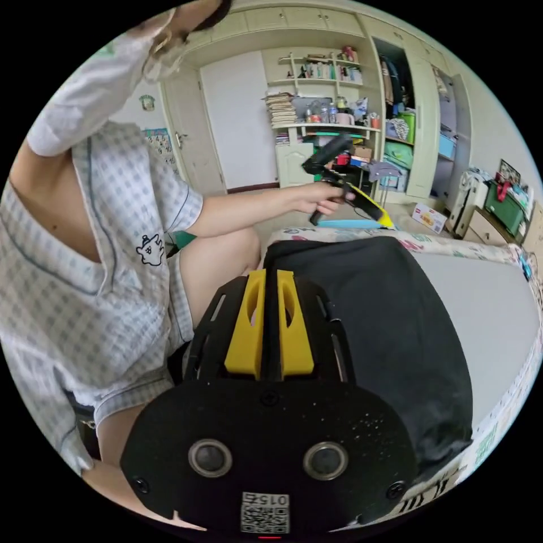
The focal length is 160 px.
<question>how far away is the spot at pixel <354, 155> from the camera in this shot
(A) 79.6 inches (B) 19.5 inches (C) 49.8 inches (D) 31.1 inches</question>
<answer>(A)</answer>
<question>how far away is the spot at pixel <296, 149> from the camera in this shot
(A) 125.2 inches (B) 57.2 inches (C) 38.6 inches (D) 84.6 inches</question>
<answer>(D)</answer>
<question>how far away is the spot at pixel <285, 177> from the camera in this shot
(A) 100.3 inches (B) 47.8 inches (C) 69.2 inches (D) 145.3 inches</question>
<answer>(A)</answer>
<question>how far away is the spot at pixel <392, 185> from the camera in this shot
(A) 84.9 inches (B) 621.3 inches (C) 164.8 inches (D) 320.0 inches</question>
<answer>(A)</answer>
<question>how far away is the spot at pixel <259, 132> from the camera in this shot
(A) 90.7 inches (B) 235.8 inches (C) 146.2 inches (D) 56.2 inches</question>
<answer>(A)</answer>
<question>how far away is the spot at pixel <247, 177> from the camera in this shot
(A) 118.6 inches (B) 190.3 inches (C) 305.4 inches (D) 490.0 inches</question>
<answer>(A)</answer>
